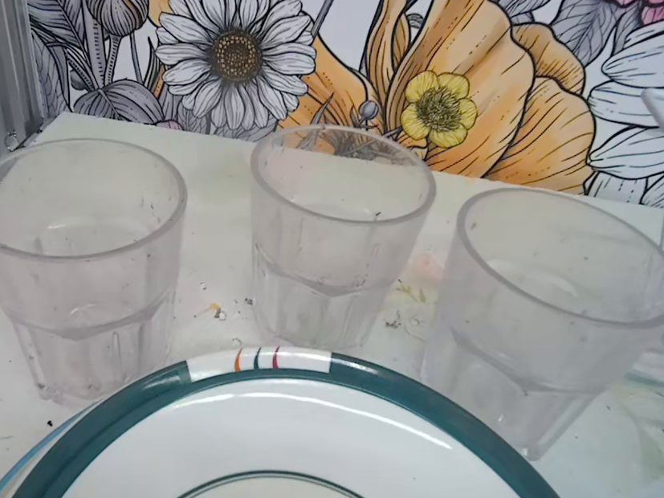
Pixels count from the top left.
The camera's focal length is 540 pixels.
Q: Between point column 203, row 324 and point column 62, row 107, what's closest to the camera? Tell me briefly.
A: It's point column 203, row 324.
Q: Tell which is farther away: point column 540, row 0 or point column 110, row 327. Tell me briefly.
A: Point column 540, row 0 is the more distant one.
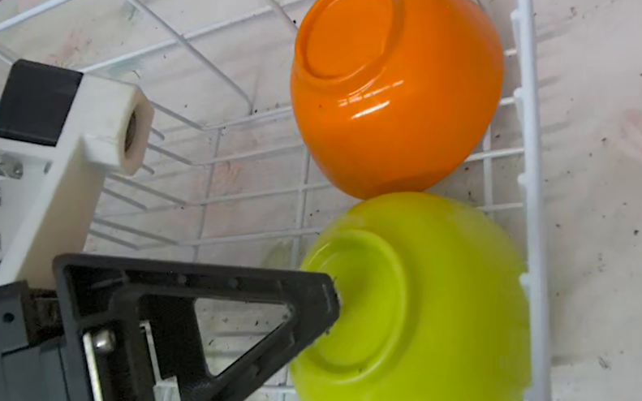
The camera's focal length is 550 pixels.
Q: Between point column 174, row 173 and point column 414, row 142, what's closest to the camera? Tell me briefly.
A: It's point column 414, row 142.
Q: Tell which is farther away: point column 632, row 198 or point column 33, row 49. Tell me briefly.
A: Point column 33, row 49 is the more distant one.
